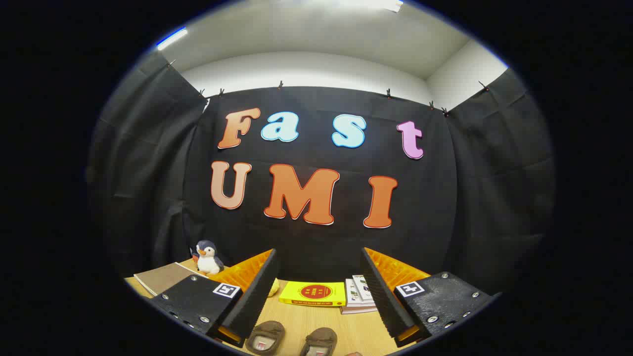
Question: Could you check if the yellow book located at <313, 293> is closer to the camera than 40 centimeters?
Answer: Nope.

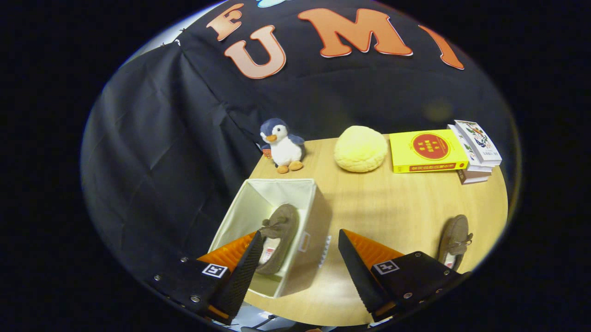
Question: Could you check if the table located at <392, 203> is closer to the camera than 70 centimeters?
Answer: Yep.

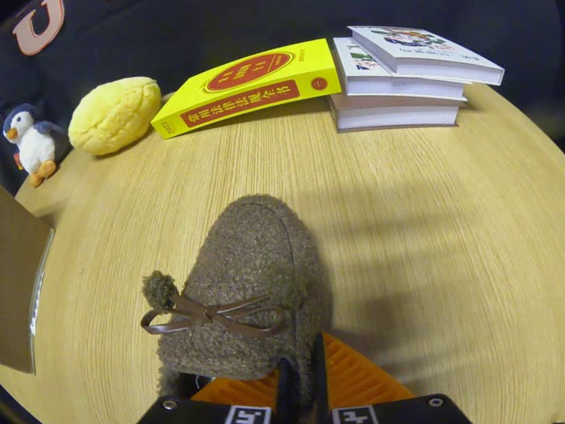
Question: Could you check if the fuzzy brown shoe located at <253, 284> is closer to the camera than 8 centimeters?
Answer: Nope.

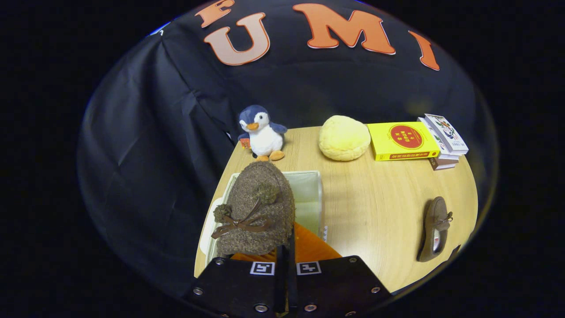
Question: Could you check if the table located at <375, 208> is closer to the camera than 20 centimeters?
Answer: Nope.

